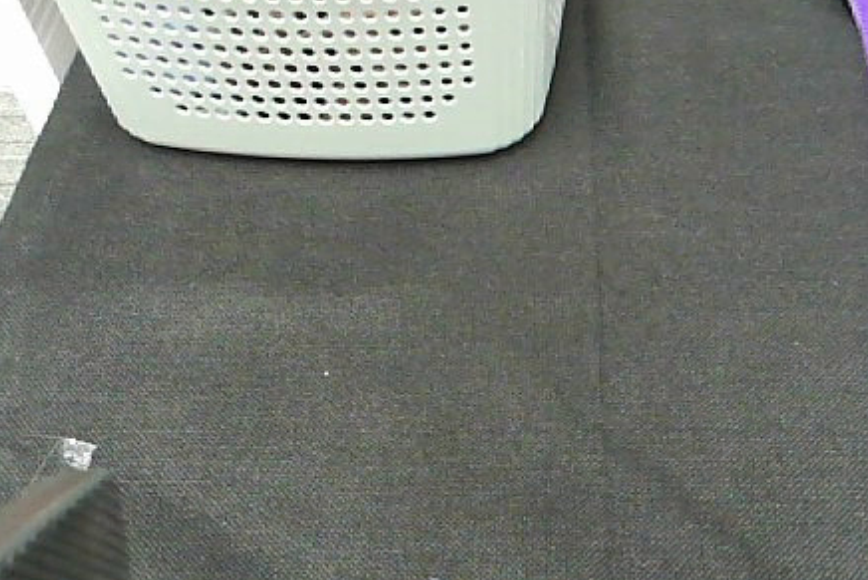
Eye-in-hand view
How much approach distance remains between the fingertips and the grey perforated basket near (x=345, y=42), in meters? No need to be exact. 0.35 meters.
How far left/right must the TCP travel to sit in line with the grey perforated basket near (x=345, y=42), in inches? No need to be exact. Left: 3 inches.
